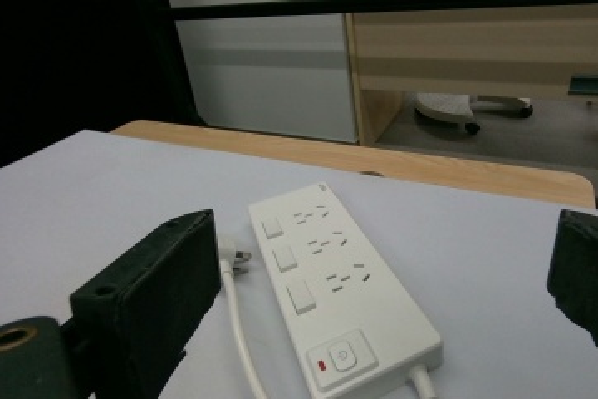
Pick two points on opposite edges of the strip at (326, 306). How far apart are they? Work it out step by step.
Actual span ≈ 8.4 cm
Edges: (286, 320), (399, 281)
Apparent span = sqrt((399 - 286)^2 + (320 - 281)^2) = 120 px
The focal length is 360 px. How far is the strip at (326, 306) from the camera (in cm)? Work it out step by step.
Depth = focal length * actual span / apparent span = 360 * 8.4 / 120 = 25.2 cm
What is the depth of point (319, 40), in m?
1.469
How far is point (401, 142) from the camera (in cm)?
183.5
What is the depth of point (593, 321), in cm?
7.9
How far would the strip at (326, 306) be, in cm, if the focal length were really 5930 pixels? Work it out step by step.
Depth = focal length * actual span / apparent span = 5930 * 8.4 / 120 = 415.1 cm
